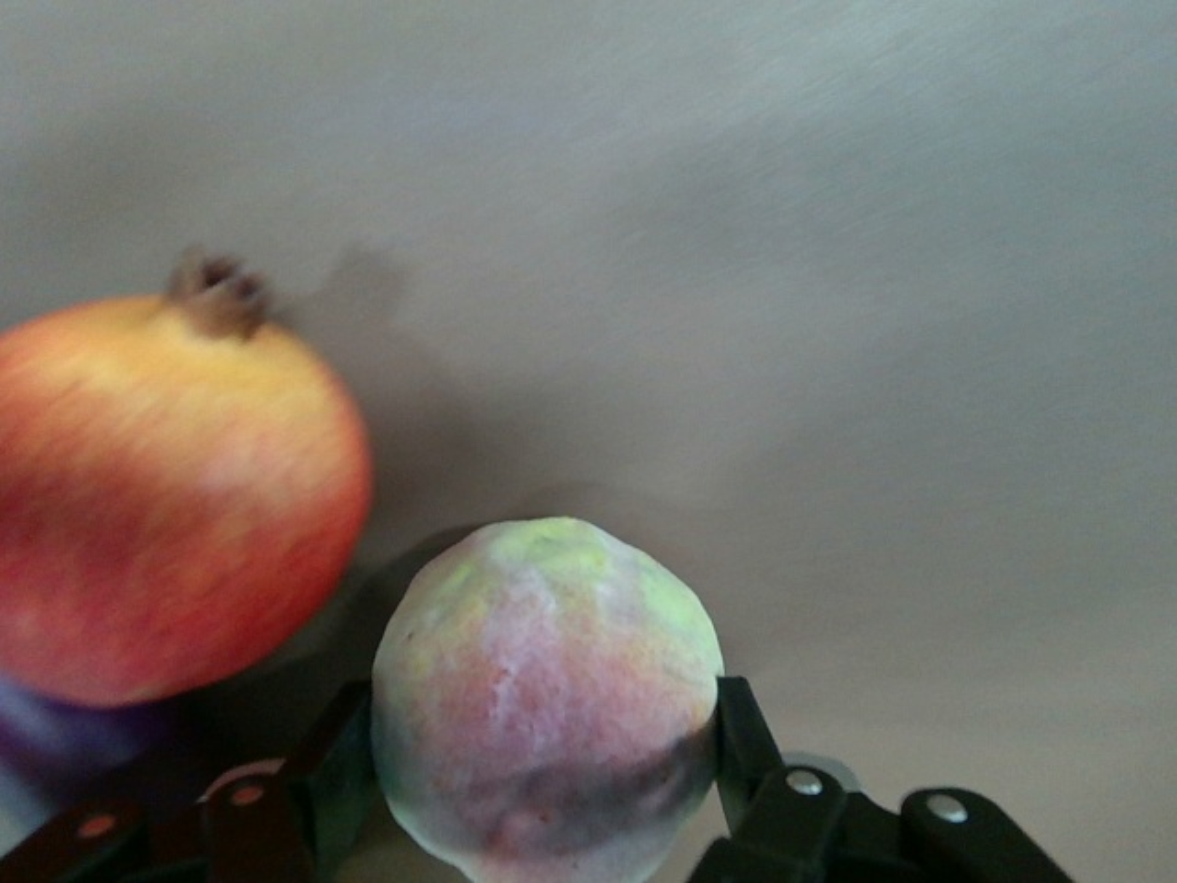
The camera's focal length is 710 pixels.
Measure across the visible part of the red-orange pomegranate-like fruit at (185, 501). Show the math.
Real size ~ 7.8 cm
Opposite edges: (185, 252), (185, 688)
Size in pixels = 688 - 252 = 436 px
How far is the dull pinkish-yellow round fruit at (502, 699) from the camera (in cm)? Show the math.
Real size ~ 6.5 cm
Opposite edges: (374, 699), (714, 699)
Size in pixels = 714 - 374 = 340 px
Depth = focal length * real size / size in pixels = 710 * 6.5 / 340 = 13.6 cm
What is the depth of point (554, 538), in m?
0.145
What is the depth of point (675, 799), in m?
0.129
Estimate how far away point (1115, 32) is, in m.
0.159
